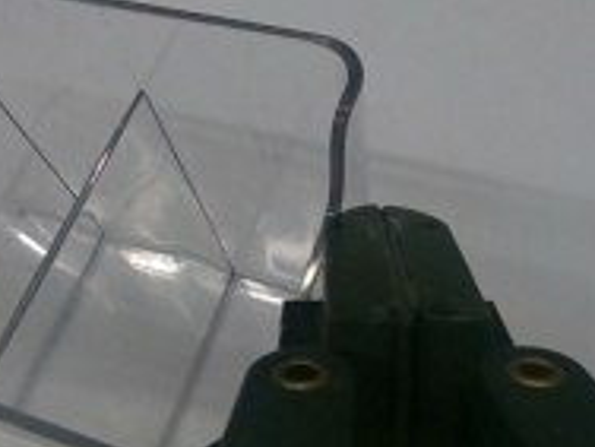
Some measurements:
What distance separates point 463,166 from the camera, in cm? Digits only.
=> 21.2
